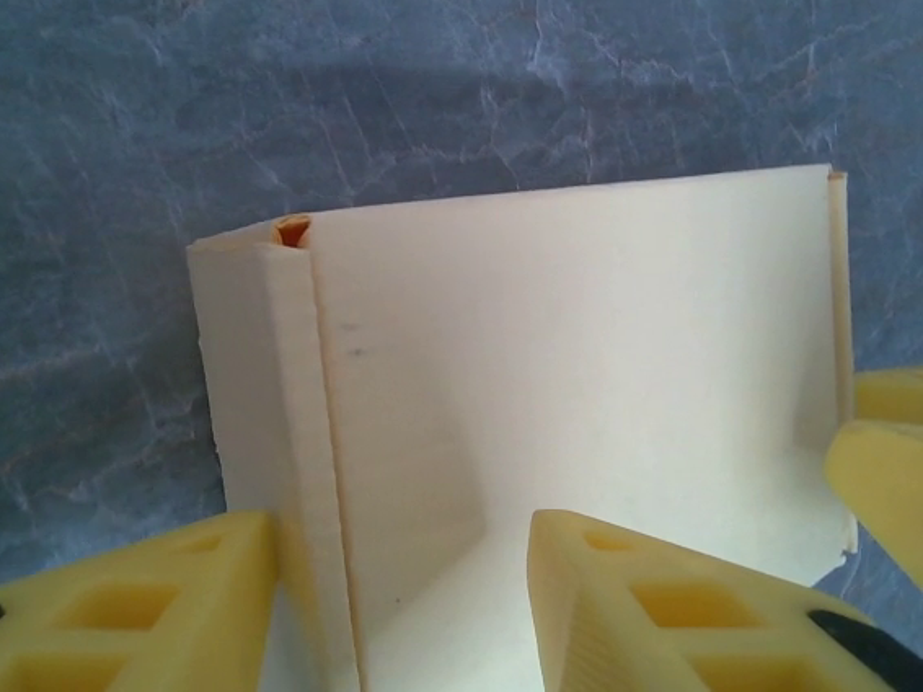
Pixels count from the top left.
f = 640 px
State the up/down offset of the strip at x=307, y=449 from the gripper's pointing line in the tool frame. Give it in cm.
up 1.7cm
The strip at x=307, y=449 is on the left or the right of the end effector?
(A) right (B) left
B
